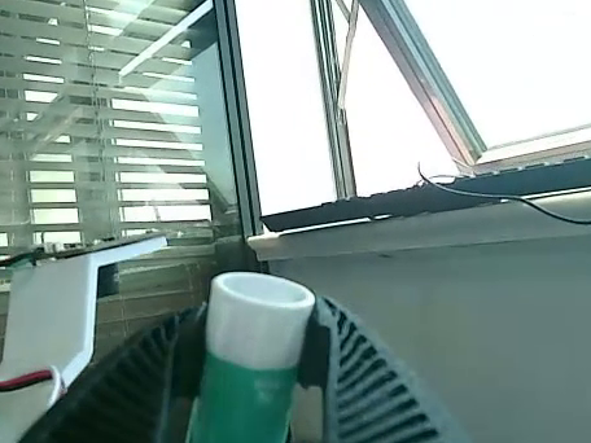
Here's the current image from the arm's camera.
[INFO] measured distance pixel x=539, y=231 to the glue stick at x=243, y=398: 357 mm
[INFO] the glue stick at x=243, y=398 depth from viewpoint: 119 mm
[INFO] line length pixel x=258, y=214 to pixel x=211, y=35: 252 mm
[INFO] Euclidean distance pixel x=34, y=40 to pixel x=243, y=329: 655 mm
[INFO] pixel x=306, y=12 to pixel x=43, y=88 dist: 397 mm
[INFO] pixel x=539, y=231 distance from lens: 424 mm
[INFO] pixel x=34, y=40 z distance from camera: 658 mm
